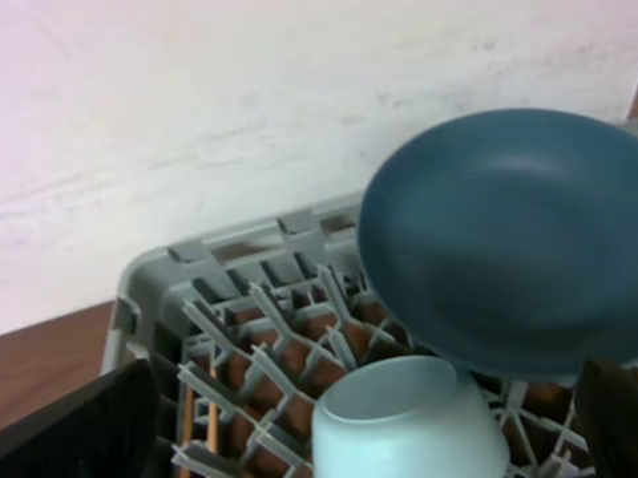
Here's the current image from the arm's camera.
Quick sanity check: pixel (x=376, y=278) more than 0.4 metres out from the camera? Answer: No
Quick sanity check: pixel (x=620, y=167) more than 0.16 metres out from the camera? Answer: Yes
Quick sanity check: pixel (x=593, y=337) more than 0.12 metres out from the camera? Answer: Yes
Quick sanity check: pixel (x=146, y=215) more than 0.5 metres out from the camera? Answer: No
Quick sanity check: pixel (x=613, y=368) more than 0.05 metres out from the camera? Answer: Yes
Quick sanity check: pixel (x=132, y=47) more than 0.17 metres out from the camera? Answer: Yes
